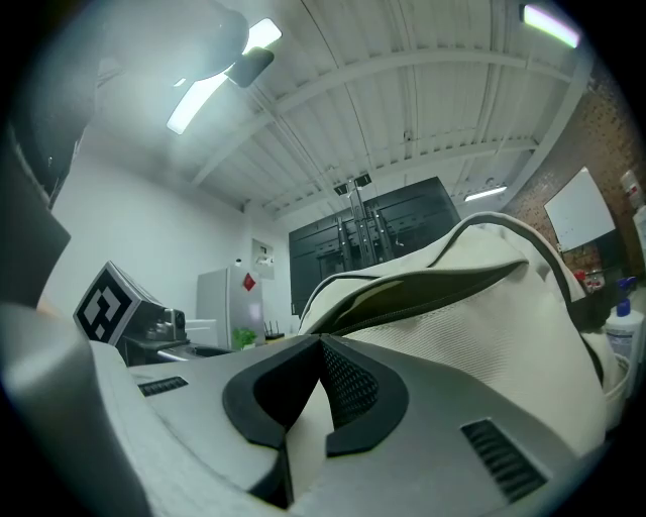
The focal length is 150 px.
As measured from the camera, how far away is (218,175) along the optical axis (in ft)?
5.887

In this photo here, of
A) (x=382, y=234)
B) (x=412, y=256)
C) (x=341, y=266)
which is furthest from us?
(x=341, y=266)

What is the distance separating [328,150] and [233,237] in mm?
1846

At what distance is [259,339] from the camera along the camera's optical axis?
148.5 cm

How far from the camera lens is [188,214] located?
5.026 feet

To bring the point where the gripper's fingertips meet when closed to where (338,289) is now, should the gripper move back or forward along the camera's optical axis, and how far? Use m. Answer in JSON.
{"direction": "forward", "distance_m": 0.123}

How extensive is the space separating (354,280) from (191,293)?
194.9 centimetres

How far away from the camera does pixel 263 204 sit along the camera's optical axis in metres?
2.633

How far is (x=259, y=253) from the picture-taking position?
234.1 cm

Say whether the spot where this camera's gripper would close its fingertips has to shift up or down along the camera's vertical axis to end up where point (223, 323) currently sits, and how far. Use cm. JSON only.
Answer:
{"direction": "down", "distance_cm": 55.1}

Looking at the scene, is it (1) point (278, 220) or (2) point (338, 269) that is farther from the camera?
(1) point (278, 220)

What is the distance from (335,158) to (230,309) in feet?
7.384

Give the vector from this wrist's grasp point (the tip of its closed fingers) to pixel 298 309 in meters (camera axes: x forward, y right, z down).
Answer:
(0.941, -0.167, 0.311)

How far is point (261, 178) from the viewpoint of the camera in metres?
2.070

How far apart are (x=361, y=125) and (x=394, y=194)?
1321 mm

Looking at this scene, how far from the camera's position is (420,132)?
1.510 metres

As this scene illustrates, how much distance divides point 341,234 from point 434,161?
2312 mm

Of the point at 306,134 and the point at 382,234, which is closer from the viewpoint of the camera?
the point at 382,234

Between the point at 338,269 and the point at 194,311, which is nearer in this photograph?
the point at 338,269

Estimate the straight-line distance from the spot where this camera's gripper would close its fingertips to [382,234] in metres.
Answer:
0.719

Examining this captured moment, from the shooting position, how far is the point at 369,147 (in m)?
1.783

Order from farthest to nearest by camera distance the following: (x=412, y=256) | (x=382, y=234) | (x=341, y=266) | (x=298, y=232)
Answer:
(x=298, y=232) > (x=341, y=266) > (x=382, y=234) > (x=412, y=256)

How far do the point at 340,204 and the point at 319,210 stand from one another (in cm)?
44.3

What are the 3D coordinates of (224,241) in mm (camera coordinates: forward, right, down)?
(1953, -1398, -235)

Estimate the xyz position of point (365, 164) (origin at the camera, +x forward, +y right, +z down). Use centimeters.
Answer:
(205.7, 65.5, -143.1)

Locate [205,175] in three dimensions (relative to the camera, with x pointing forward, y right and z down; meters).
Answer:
(1.543, -1.517, -1.077)

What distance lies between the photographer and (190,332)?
0.616 meters
